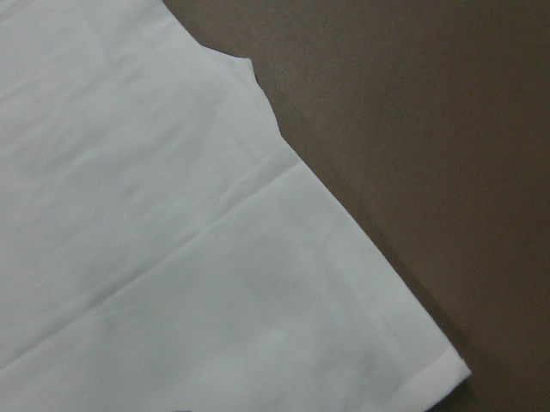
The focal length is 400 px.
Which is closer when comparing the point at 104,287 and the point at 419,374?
the point at 419,374

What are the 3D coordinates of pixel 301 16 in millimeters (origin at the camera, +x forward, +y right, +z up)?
(238, 15, 113)

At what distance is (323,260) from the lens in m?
0.194

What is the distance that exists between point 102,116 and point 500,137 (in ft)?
0.730

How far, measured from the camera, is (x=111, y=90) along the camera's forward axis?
247 millimetres

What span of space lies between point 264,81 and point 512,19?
137 mm

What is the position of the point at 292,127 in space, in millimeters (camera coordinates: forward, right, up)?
(219, 9, 43)

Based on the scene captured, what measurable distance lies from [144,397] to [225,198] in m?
0.106

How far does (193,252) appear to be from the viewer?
0.683 feet

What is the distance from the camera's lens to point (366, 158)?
0.675 ft

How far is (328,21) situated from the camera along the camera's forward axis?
9.18 inches

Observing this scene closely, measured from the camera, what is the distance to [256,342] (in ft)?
0.623

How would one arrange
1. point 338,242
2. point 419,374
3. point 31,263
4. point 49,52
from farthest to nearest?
point 49,52, point 31,263, point 338,242, point 419,374

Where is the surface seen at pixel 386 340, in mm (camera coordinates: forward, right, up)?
(179, 50, -61)

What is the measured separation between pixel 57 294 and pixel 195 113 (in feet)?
0.414

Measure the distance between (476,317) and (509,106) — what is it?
10.5cm

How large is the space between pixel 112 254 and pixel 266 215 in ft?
0.290

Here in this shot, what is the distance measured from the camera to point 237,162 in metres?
0.216

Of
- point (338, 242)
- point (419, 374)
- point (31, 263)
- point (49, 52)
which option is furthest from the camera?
point (49, 52)

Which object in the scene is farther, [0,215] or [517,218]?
[0,215]

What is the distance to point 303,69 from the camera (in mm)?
228

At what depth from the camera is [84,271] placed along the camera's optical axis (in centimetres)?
21.8
